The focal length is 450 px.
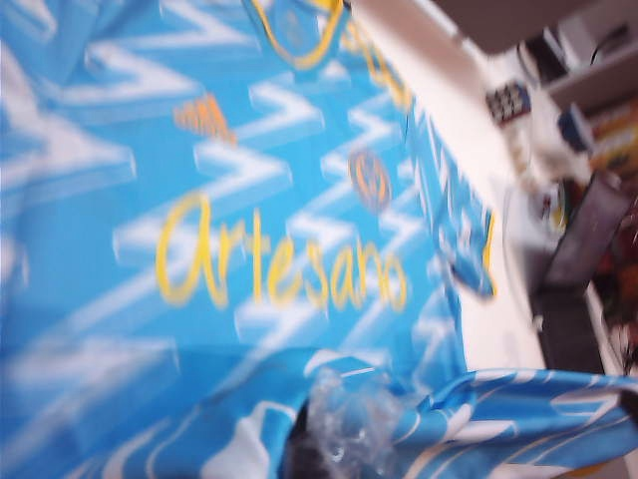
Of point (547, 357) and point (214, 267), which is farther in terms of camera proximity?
point (547, 357)

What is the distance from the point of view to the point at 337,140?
0.461m

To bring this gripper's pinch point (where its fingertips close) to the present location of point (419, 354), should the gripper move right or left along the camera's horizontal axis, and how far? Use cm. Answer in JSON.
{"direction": "right", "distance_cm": 10.2}

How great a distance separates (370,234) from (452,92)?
0.408m

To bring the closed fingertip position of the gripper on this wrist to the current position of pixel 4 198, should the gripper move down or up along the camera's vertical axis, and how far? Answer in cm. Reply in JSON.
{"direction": "up", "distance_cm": 6.0}

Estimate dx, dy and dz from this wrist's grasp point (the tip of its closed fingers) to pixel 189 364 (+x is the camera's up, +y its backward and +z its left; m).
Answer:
(-0.038, -0.182, 0.075)

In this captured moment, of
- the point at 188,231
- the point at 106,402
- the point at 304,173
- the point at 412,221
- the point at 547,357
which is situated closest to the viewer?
the point at 106,402

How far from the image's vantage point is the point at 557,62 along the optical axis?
131.9cm

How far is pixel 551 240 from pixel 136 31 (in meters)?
0.837

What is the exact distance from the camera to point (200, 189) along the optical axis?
322mm

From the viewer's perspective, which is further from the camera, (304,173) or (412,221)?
(412,221)

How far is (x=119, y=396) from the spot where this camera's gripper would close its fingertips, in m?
0.185

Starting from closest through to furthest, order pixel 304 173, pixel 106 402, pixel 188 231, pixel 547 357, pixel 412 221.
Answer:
pixel 106 402, pixel 188 231, pixel 304 173, pixel 412 221, pixel 547 357

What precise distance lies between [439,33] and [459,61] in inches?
2.64

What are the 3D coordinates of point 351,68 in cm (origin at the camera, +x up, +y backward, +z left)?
(19.7, -52.0, -2.7)

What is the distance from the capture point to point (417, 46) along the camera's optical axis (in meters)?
0.691

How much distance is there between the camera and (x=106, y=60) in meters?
0.298

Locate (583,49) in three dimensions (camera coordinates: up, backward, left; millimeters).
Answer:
(559, -1328, -749)

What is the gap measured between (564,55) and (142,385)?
147.8 cm

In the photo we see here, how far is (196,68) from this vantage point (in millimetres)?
352

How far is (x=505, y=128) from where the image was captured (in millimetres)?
887

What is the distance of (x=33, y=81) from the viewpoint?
10.20 inches

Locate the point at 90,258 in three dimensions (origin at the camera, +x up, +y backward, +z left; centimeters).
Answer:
(-1.0, -25.4, 13.3)

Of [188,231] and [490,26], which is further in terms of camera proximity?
[490,26]

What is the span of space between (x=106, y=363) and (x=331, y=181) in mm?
259

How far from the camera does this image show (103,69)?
0.295 meters

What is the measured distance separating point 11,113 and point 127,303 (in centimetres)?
12.1
